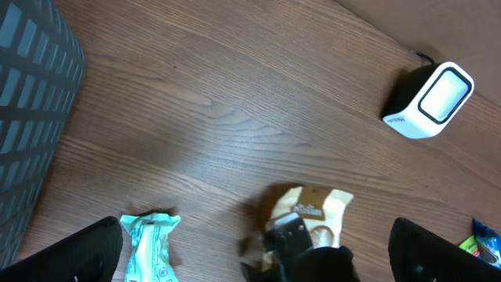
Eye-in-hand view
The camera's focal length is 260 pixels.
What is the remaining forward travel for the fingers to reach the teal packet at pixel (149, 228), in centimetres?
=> 18.3 cm along the approach axis.
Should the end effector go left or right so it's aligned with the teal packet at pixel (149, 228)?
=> Left for the teal packet at pixel (149, 228).
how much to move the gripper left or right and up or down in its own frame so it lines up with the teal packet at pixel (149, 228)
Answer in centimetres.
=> It's 13.8 cm to the left and 18.2 cm down.
